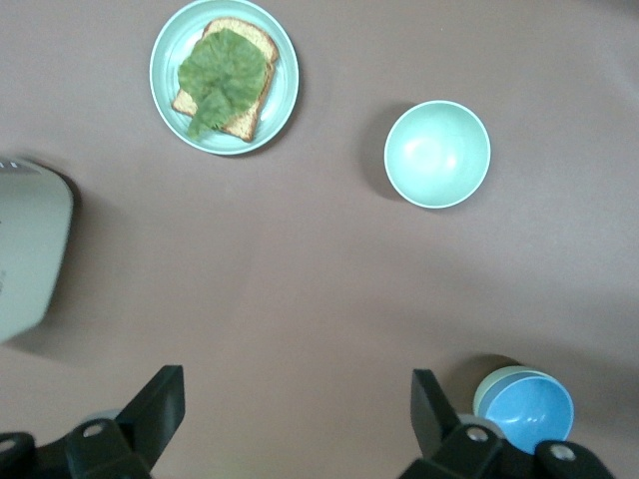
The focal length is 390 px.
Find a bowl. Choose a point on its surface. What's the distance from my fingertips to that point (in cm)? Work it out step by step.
Where the fingertips would meet: at (298, 390), depth ≈ 16.4 cm
Bowl: at (437, 144), depth ≈ 52.9 cm
Forward = object depth − fingertip depth = 52.9 − 16.4 = 36.5 cm
Right of the fingertips ≈ 16.8 cm
Down from the fingertips ≈ -19.9 cm
Straight-line distance = √(forward² + right² + down²) = √(36.5² + 16.8² + (-19.9)²) = 44.8 cm
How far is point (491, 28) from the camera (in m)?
0.517
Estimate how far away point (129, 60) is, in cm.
53.3
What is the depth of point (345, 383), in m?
0.604
